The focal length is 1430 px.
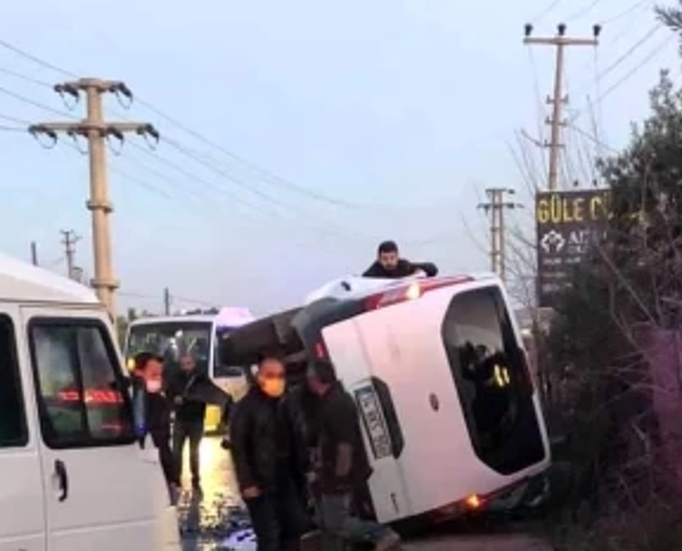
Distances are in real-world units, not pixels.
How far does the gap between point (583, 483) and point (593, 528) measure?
1.39 meters

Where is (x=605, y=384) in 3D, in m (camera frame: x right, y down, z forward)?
(2.37, 0.98, 12.82)

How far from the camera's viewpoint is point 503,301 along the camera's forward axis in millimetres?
13450

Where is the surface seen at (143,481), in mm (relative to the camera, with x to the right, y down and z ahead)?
(-1120, 1168, 8089)

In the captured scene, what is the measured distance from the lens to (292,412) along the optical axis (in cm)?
1205

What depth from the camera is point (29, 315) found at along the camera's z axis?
7566 millimetres

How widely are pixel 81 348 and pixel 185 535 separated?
264 inches

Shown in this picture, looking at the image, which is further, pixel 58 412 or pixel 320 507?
pixel 320 507

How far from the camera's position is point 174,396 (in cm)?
1661

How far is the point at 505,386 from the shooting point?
1317 cm

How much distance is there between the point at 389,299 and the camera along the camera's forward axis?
42.1ft

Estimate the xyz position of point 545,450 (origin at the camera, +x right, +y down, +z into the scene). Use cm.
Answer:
(190, 163, 1325)

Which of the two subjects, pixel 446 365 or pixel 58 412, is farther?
pixel 446 365

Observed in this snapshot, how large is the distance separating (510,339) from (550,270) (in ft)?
5.49

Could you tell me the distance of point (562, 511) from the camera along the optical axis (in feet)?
43.4

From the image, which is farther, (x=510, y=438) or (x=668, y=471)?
(x=510, y=438)

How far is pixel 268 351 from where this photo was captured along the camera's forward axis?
1410 centimetres

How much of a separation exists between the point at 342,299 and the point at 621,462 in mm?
2955

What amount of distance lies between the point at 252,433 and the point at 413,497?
240cm

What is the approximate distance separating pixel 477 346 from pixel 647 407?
207cm

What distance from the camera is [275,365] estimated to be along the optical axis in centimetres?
1116
